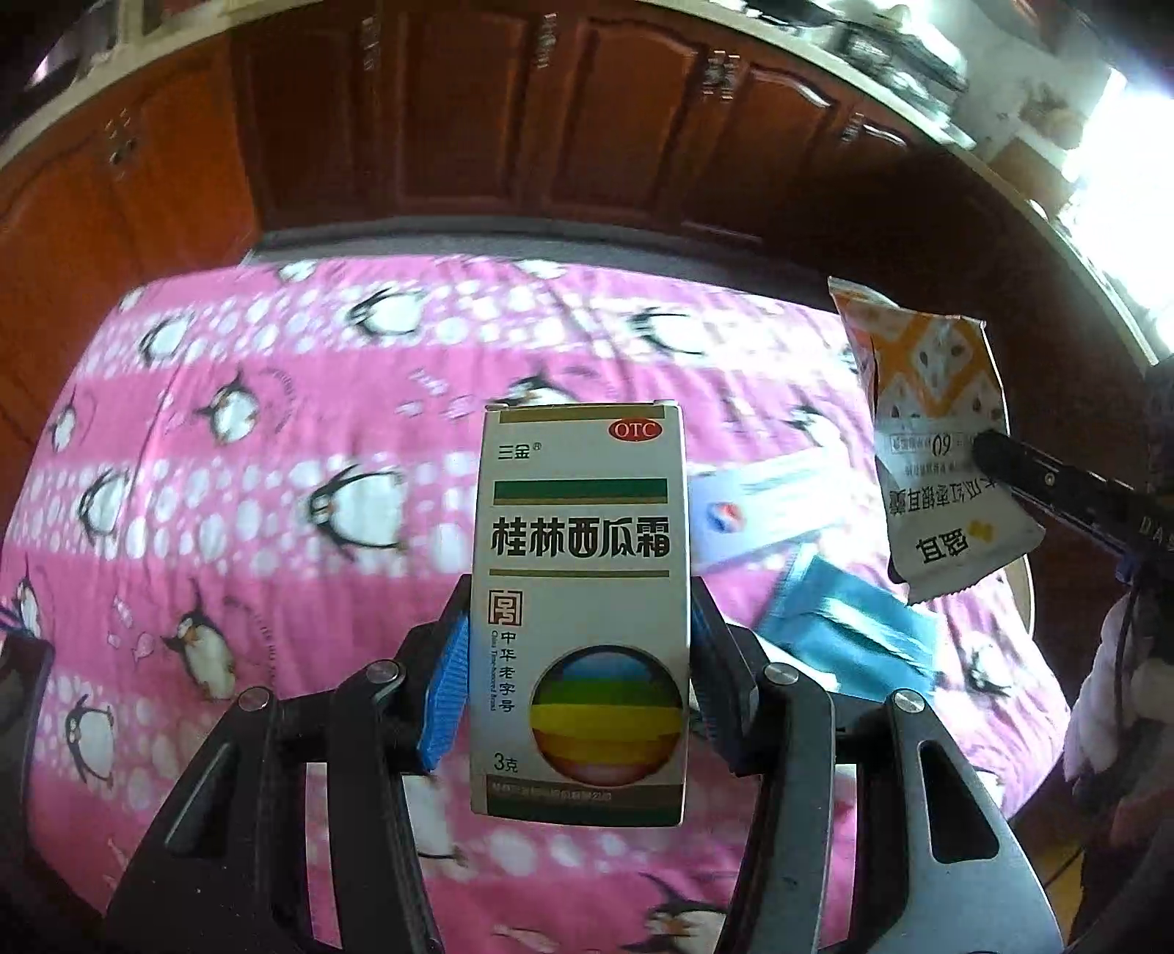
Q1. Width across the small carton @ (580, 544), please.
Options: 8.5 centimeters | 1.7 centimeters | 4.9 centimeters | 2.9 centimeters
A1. 4.9 centimeters

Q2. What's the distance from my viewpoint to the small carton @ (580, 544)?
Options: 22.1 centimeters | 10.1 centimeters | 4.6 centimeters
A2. 10.1 centimeters

